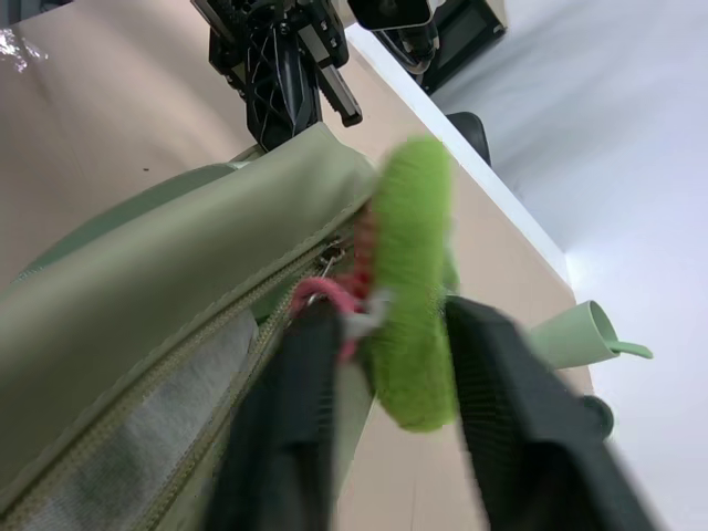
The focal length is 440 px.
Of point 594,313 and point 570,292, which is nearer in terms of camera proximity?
point 594,313

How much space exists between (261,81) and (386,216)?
9.3 cm

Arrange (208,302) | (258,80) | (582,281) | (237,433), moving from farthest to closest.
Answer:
(582,281), (258,80), (208,302), (237,433)

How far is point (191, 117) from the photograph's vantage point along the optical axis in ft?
1.08

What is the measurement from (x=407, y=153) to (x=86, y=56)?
0.29 m

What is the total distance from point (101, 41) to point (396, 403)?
1.098 feet

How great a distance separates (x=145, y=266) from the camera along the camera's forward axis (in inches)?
3.01

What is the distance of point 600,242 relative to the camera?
807mm

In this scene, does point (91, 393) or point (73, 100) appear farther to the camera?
point (73, 100)

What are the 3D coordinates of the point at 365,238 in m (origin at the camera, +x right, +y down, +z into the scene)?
(0.004, -0.007, 0.103)

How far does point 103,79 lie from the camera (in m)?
0.29

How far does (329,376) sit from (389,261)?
3.6cm

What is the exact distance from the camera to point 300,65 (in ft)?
0.57

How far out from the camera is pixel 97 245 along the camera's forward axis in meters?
0.08

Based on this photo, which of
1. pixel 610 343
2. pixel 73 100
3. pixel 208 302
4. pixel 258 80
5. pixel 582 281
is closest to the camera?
pixel 208 302

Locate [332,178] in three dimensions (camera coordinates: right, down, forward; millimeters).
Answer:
(-4, -23, 116)

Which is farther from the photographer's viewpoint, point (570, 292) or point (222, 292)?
point (570, 292)

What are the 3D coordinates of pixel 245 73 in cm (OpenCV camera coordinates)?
(-4.1, -7.6, 16.9)

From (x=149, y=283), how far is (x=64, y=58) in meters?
0.28

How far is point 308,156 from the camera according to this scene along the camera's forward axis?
0.365 ft

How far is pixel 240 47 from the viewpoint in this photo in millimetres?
174

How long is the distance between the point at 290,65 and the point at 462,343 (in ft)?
0.42

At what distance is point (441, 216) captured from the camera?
0.333 ft
